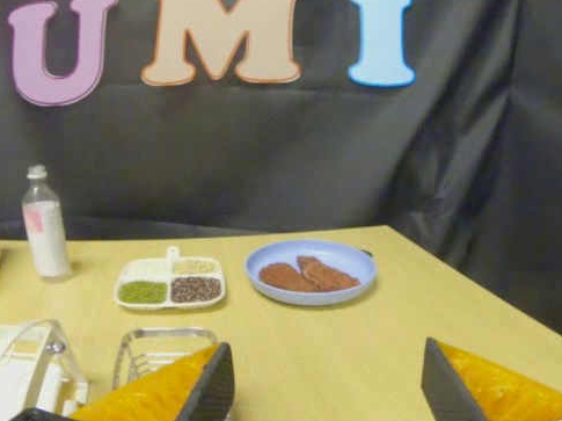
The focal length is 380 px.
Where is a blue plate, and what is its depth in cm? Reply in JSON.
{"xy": [341, 255], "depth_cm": 66.3}
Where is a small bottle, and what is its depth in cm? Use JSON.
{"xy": [42, 203], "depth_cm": 44.6}
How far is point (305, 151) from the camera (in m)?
0.949
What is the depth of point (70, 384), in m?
0.261
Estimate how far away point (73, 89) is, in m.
0.706
